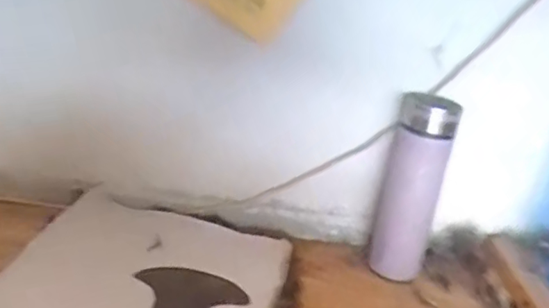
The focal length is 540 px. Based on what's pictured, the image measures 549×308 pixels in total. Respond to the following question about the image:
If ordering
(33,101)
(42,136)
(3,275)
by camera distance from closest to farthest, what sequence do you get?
(3,275), (33,101), (42,136)

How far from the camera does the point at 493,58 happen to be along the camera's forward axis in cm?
63.6

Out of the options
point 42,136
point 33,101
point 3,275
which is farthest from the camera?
point 42,136

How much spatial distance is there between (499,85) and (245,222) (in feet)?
1.189

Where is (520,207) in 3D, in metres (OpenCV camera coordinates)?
(0.334, 0.073, 0.734)

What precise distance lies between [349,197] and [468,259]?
0.190 meters

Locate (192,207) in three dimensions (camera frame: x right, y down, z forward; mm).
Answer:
(-110, 71, 720)

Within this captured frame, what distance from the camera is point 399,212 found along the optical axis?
0.654 m

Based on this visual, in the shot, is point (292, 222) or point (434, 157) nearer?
point (434, 157)

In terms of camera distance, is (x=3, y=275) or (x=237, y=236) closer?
(x=3, y=275)

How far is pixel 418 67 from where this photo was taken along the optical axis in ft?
2.273

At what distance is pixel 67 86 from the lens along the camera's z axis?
563 mm

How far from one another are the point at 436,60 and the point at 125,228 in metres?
0.435

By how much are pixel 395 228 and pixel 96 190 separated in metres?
0.372

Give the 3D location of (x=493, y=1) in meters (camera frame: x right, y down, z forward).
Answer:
(0.260, -0.181, 0.643)

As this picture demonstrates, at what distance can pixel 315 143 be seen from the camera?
74.6 centimetres

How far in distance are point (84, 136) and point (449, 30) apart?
18.73 inches

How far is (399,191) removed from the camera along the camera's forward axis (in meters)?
0.646

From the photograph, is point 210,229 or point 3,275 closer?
point 3,275

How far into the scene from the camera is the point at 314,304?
23.69 inches

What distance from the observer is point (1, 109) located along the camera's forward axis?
638 mm

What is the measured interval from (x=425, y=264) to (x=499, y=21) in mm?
323

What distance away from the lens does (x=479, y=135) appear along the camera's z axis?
67.1 centimetres
